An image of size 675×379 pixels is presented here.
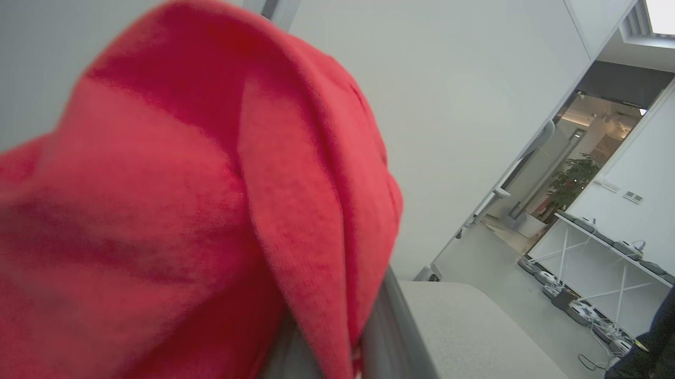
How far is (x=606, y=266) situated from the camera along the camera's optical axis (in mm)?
2255

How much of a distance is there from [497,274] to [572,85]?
1877mm

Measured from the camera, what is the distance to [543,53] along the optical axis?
30.38 inches

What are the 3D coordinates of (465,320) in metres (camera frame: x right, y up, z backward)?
(0.329, -0.337, -0.654)

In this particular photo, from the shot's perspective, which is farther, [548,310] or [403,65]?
[548,310]

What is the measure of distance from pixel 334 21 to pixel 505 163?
85.2cm

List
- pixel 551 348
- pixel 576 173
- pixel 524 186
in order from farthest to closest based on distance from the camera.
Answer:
pixel 524 186 > pixel 576 173 > pixel 551 348

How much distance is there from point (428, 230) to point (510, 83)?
0.59 metres

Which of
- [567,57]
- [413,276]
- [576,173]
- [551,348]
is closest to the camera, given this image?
[567,57]

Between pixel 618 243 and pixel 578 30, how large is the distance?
2.45 meters

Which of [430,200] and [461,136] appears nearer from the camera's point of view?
[461,136]

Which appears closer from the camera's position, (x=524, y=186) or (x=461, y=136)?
(x=461, y=136)

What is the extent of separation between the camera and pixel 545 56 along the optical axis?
77.8 centimetres

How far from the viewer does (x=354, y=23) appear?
1.768ft

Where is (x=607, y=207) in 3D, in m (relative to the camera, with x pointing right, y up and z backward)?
(2.554, -0.174, -2.346)

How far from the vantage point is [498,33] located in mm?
674

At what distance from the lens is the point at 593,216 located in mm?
2436

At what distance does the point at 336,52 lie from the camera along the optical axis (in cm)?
55.5

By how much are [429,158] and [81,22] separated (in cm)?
85.3

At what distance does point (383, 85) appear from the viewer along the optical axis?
642 millimetres

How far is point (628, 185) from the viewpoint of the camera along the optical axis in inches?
87.13

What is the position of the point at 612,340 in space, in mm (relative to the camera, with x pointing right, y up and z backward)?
(2233, -1237, -1959)
